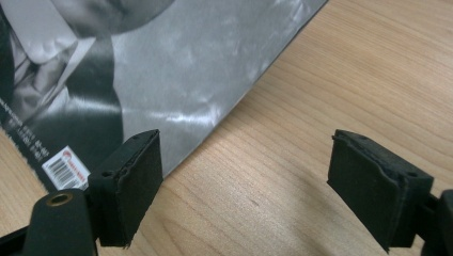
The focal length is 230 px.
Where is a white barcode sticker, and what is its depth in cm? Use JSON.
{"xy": [65, 165], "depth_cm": 12.4}
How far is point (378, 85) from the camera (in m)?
0.148
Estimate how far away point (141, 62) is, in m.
0.132
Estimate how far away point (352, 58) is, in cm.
16.1
